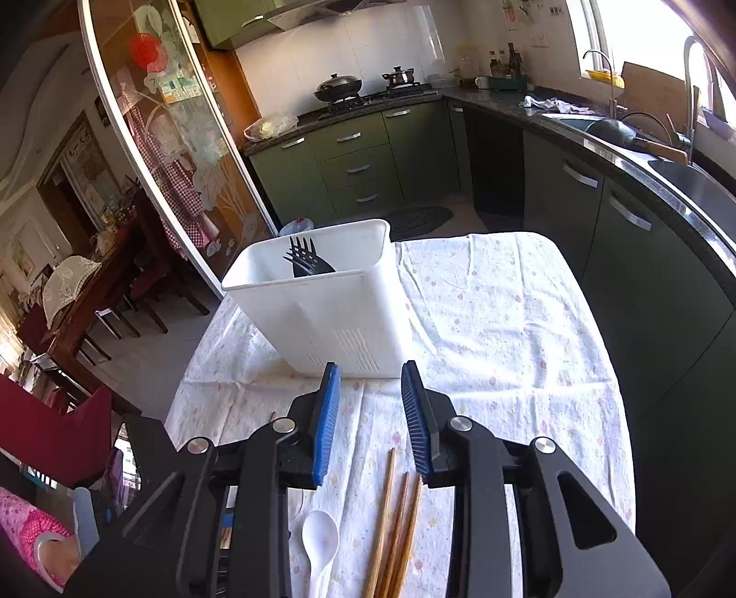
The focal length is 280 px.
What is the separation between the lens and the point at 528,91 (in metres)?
1.054

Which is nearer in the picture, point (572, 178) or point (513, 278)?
point (513, 278)

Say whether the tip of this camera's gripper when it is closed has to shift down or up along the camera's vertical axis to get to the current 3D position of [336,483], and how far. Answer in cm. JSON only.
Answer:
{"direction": "down", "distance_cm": 13.5}

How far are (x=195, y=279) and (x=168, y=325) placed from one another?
0.487 metres

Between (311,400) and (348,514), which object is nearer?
(311,400)

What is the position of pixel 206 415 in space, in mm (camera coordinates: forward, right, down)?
(322, -218, 153)

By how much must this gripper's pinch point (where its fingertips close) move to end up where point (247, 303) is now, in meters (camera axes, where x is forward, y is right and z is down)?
(0.098, -0.102, -0.037)

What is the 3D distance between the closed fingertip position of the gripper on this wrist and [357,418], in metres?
0.167

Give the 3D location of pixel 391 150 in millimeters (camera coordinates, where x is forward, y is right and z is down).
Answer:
(1558, 157, -942)

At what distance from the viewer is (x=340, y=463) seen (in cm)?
24.4

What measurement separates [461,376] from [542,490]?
23.3cm

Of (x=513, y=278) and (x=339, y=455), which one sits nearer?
(x=339, y=455)

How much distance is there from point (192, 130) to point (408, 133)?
1.221 meters

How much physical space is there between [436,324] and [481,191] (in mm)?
1297

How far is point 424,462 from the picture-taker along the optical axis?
2.73 inches

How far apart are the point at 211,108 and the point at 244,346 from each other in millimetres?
1584

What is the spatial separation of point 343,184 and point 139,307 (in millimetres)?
2418

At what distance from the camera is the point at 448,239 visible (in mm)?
431

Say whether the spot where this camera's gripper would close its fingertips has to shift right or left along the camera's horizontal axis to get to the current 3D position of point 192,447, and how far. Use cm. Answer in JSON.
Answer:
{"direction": "left", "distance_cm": 5.1}

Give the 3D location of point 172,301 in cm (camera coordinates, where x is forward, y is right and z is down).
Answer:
(205.6, -168.3, -1.4)

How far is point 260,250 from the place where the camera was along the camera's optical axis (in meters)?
0.256

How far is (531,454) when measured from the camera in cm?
6.2

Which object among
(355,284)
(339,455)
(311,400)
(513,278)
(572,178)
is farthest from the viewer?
(572,178)

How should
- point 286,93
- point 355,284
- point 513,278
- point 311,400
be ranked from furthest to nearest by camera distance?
1. point 286,93
2. point 513,278
3. point 355,284
4. point 311,400

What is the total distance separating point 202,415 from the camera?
1.065 ft

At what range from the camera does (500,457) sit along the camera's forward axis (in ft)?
0.202

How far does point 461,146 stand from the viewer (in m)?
1.406
